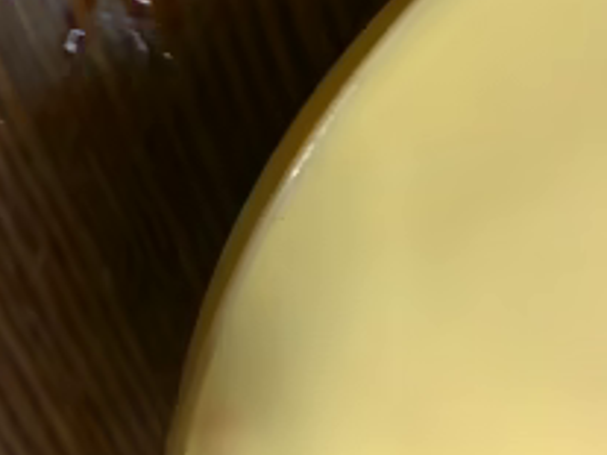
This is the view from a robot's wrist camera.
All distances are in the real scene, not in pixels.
Distance of pixel (186, 242) relative to pixel (118, 353)? Answer in a sentence.
They're about 0.8 inches apart.
Give me the range from the camera to pixel (118, 353). Answer in a sentence.
Pixel (118, 353) sits about 5.8 inches away.
At what distance from the camera does pixel (549, 33) appear? Tell me briefly.
Estimated at 5.6 inches.
Pixel (271, 54) — depth? Tell me briefly.
Maybe 5.6 inches.
Let me check the distance from pixel (156, 10) to pixel (74, 139). Tell me briefly.
0.9 inches or so.
Tell me the distance from the viewpoint to pixel (74, 139). Tell me briefly.
Roughly 5.3 inches.
